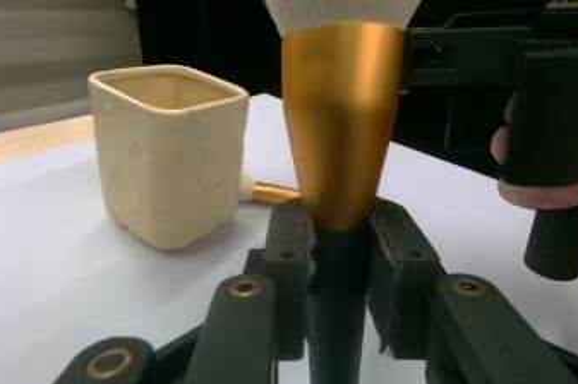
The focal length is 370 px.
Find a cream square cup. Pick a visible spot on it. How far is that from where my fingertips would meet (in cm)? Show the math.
Where the fingertips would meet: pixel (332, 230), depth ≈ 11.4 cm
Cream square cup: pixel (150, 138), depth ≈ 21.8 cm
Ahead = object depth - fingertip depth = 21.8 - 11.4 = 10.4 cm
Right of the fingertips ≈ -9.8 cm
Down from the fingertips ≈ -4.7 cm
Distance = sqrt(ahead^2 + right^2 + down^2) = sqrt(10.4^2 + (-9.8)^2 + (-4.7)^2) = 15.0 cm
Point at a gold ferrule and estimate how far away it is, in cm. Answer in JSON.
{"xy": [343, 55], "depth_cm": 7.1}
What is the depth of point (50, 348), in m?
0.20
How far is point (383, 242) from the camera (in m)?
0.07
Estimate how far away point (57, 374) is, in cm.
18.4
